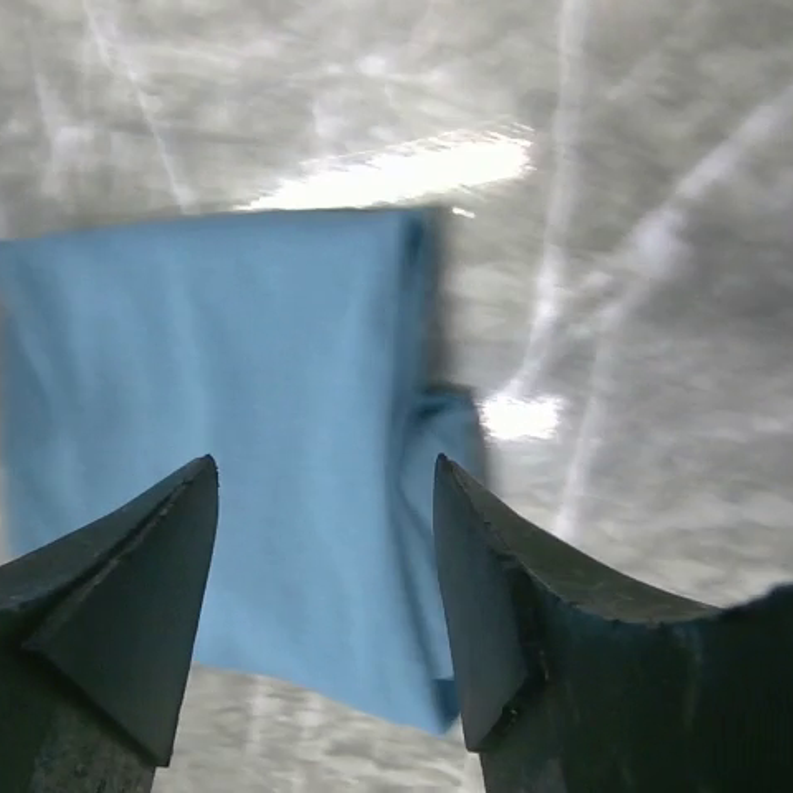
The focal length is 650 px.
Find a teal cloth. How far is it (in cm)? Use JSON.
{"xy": [253, 339], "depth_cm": 23.3}
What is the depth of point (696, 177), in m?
0.168
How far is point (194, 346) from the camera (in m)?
0.248
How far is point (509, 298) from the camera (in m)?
0.200
